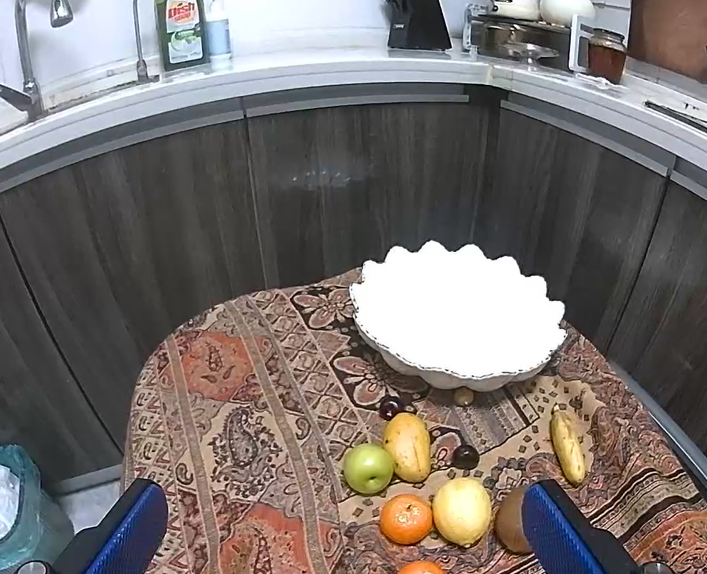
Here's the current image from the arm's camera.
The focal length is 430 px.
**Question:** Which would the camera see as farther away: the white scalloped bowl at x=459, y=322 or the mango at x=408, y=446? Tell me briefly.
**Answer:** It's the white scalloped bowl.

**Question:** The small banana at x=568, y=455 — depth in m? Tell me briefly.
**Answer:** 0.390 m or so.

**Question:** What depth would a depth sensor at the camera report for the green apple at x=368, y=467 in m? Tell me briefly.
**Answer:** 0.372 m or so.

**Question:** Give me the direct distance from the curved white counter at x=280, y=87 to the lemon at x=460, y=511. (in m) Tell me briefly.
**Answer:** Approximately 0.572 m.

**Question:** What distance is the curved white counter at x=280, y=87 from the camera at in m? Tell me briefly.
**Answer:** Close to 0.569 m.

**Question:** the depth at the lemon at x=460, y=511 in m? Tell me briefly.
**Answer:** Close to 0.324 m.

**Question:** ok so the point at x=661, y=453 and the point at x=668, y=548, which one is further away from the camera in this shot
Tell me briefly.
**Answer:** The point at x=661, y=453.

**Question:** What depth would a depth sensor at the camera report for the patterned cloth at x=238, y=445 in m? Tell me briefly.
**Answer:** Approximately 0.429 m.

